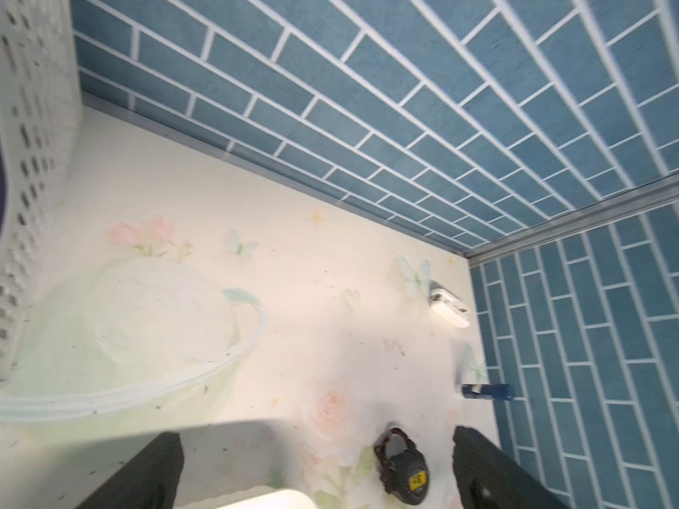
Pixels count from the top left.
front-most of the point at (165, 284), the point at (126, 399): The point at (126, 399)
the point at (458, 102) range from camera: 36.7 cm
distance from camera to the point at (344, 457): 37.6 cm
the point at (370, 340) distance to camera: 46.9 cm
